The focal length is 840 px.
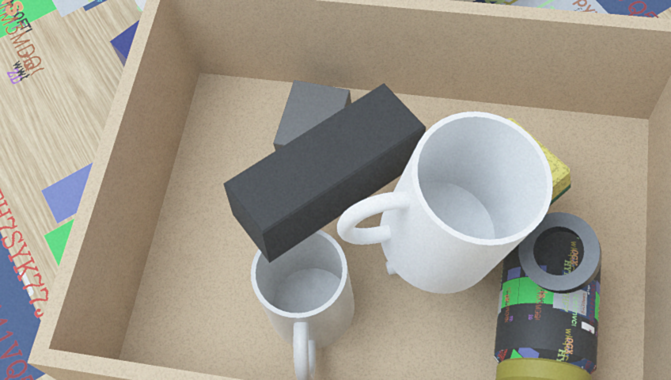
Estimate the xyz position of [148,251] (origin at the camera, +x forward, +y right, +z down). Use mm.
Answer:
(665, -148, 49)

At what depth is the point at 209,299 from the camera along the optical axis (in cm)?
64.6

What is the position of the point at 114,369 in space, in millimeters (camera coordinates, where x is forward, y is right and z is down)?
(508, -134, 108)

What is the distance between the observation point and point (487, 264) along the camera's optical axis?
49.0 centimetres

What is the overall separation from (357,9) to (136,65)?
0.165 m

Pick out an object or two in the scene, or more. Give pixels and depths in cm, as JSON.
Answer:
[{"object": "block", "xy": [324, 172], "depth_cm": 54.4}, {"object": "mug", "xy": [304, 292], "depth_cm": 63.8}]

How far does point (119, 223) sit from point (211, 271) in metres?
0.089

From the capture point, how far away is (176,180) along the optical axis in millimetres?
692

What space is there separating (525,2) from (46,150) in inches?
17.20

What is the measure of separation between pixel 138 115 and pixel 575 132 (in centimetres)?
34.5

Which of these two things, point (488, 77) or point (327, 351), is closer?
point (327, 351)

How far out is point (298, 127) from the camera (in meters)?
0.665

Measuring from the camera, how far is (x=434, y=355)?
61.3 cm

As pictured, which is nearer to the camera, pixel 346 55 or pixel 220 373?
pixel 220 373

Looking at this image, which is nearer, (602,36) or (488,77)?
(602,36)

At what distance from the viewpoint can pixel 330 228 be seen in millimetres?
663

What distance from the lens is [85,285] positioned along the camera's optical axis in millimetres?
559

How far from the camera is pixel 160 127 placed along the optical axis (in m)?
0.658
